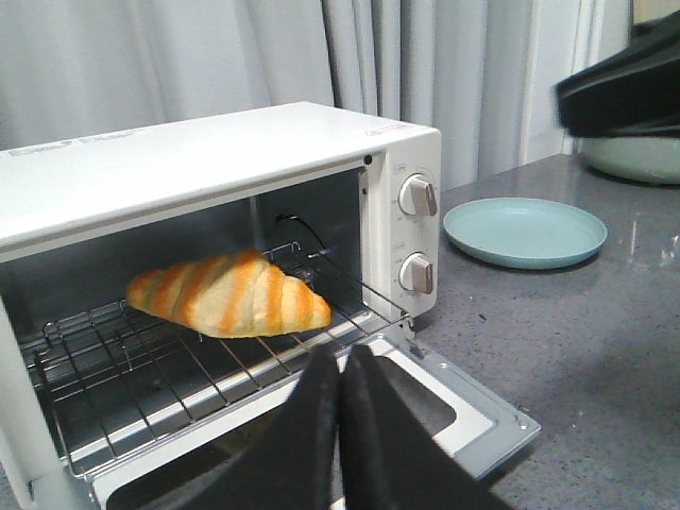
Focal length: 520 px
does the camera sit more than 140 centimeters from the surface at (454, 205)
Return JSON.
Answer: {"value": false}
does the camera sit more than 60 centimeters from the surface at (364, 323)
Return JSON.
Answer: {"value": false}
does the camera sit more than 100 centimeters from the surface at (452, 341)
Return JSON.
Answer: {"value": false}
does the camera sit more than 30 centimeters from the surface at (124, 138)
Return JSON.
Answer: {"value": true}
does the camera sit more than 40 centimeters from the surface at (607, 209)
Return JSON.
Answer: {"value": true}
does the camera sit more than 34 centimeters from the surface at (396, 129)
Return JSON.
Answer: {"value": true}
